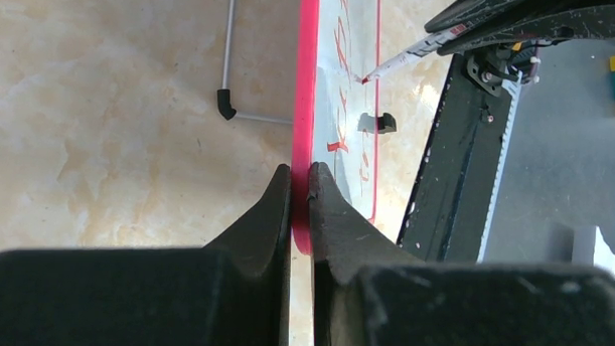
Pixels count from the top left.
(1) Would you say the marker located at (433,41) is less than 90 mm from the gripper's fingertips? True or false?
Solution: False
